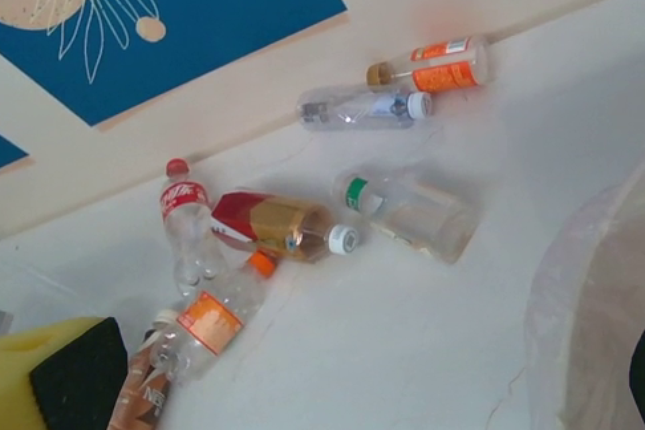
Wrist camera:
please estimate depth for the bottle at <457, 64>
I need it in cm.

60.4 centimeters

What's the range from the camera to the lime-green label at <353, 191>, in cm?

56.5 centimeters

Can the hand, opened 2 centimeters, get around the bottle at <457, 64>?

no

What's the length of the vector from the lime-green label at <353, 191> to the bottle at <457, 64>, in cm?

19.1 centimeters

